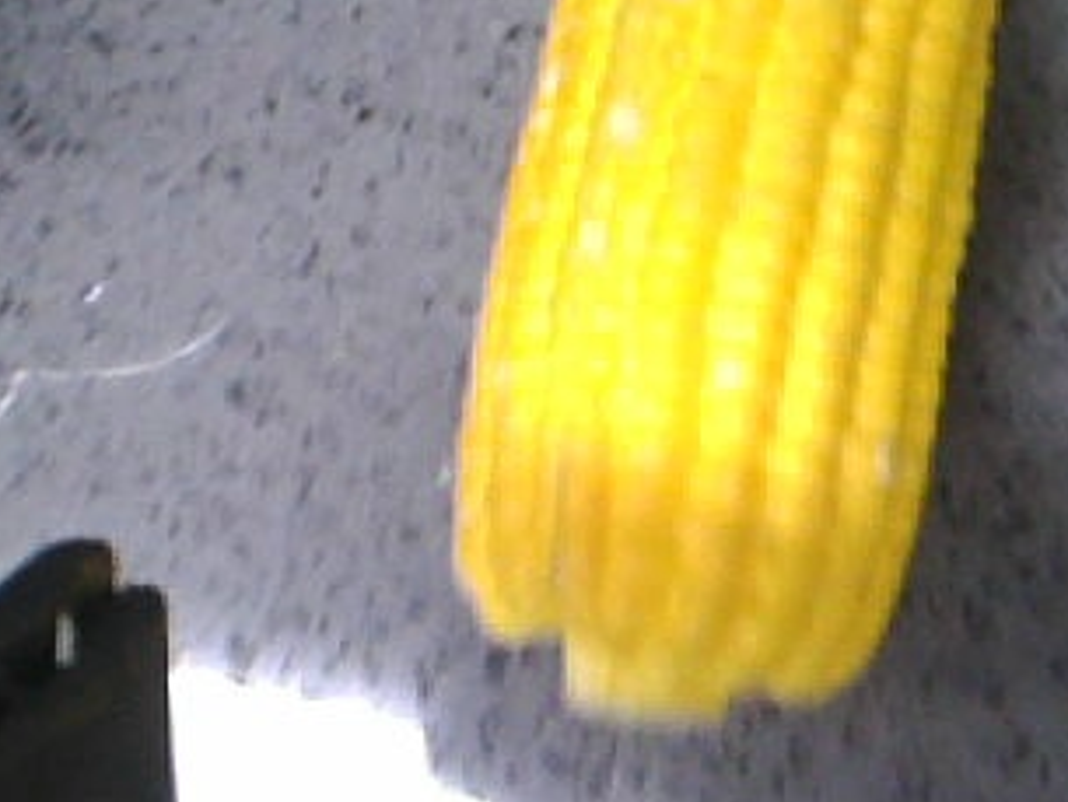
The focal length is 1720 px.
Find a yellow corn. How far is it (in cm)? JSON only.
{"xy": [709, 344], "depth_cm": 17.7}
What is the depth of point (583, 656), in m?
0.182
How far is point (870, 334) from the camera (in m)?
0.181
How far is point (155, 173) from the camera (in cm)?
23.2
